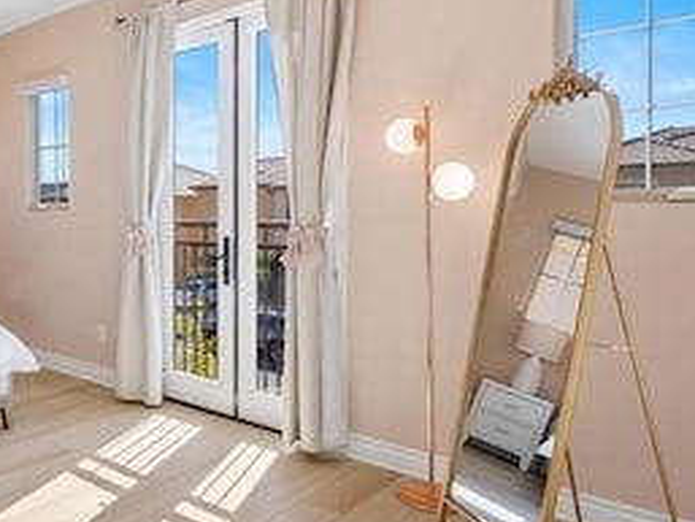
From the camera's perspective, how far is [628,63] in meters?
2.83

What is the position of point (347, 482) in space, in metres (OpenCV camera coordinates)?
(-0.05, 0.96, 3.10)

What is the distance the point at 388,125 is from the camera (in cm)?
320

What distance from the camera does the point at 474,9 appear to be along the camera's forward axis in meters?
2.99

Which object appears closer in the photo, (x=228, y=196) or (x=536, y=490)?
(x=536, y=490)

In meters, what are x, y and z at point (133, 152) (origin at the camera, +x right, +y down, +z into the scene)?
(-1.34, -0.68, 3.91)

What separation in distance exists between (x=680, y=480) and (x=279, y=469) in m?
1.47

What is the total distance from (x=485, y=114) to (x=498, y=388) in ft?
3.78

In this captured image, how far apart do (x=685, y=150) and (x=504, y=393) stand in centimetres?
110

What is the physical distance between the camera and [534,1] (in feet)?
9.48

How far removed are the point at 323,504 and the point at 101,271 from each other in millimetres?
2314

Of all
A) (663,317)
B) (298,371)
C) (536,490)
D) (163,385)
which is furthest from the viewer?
(163,385)

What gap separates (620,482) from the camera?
2863 mm

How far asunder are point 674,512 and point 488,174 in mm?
1303

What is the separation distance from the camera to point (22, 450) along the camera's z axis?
304cm

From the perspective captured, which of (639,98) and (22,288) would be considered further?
(22,288)

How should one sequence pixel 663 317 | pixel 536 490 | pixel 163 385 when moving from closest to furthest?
pixel 536 490
pixel 663 317
pixel 163 385

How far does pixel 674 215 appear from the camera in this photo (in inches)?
107

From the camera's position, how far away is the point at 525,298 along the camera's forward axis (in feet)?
8.03

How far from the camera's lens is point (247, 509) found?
107 inches

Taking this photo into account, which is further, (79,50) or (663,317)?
(79,50)

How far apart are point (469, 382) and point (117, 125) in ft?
9.21

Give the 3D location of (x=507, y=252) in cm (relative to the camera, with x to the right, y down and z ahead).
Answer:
(48, -4, 253)
